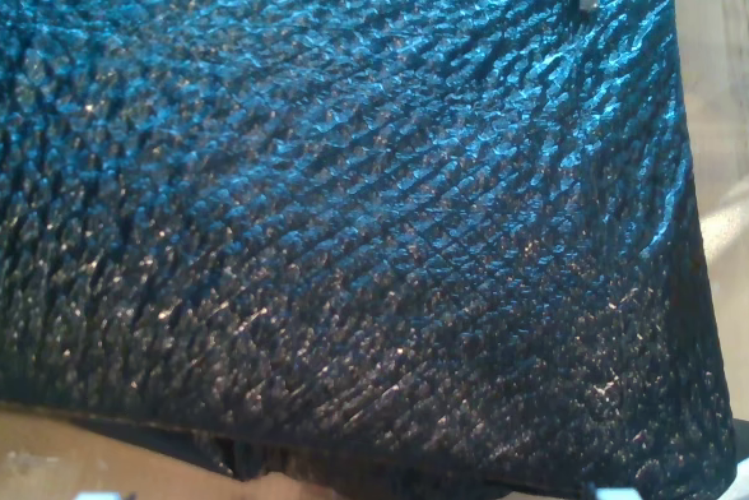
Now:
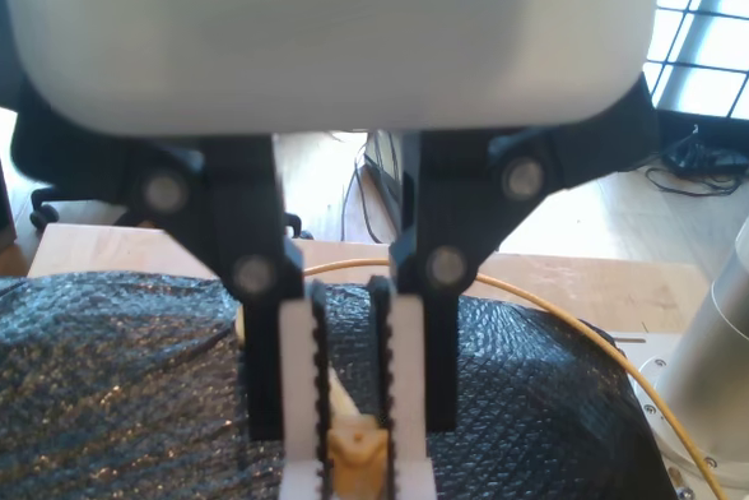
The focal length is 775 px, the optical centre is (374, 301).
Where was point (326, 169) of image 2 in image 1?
out of view
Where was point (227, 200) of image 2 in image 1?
out of view
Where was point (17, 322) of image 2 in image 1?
out of view
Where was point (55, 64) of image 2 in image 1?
out of view
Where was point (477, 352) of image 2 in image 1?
out of view
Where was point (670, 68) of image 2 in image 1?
out of view
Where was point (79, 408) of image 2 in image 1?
out of view
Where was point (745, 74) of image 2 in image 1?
out of view
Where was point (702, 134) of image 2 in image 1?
out of view
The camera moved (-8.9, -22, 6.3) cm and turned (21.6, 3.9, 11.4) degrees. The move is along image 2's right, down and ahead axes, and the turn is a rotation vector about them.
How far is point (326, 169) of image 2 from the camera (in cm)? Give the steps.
Same point in image 1: out of view, so can't triangulate
Estimated depth ≈ 236.6 cm
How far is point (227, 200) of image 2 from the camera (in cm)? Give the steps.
Same point in image 1: out of view, so can't triangulate
Estimated depth ≈ 12.6 cm
